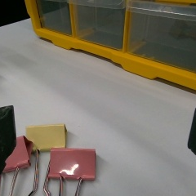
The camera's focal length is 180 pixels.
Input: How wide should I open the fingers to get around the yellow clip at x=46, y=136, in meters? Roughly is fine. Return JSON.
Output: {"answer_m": 0.03}
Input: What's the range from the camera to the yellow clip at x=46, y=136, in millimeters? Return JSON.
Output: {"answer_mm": 184}
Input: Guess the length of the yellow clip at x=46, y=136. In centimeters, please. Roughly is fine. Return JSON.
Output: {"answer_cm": 4}
